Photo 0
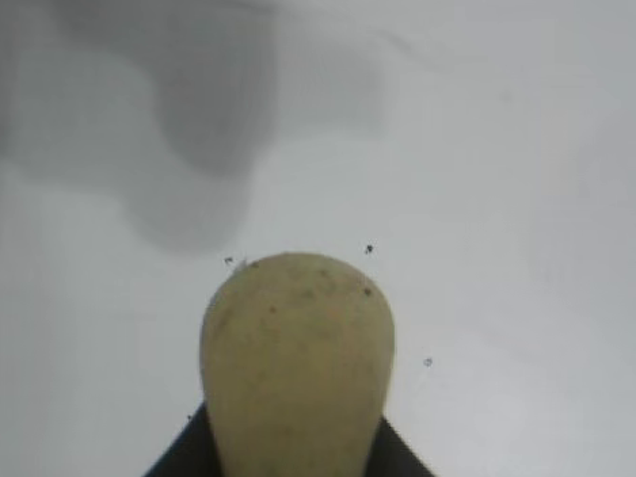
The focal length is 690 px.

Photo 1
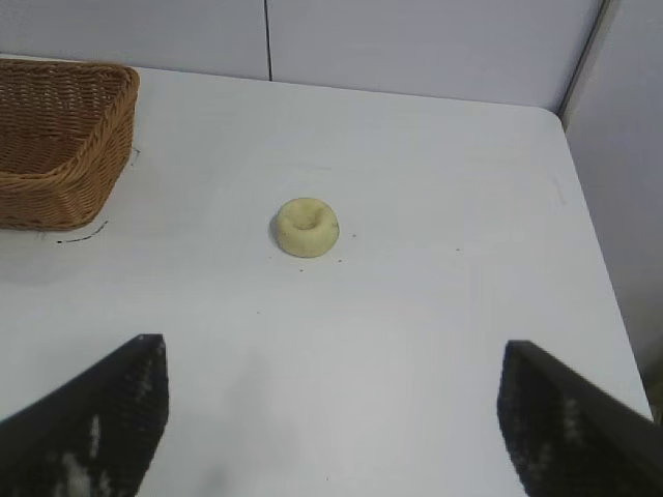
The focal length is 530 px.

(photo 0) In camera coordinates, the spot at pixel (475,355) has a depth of 24.9 centimeters.
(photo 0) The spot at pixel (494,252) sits 24.4 centimeters from the camera.
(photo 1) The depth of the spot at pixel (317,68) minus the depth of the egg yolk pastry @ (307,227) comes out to 20.6 centimeters.
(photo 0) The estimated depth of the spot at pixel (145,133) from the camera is 23.6 centimeters.
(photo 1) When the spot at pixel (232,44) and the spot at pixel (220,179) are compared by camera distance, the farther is the spot at pixel (232,44).
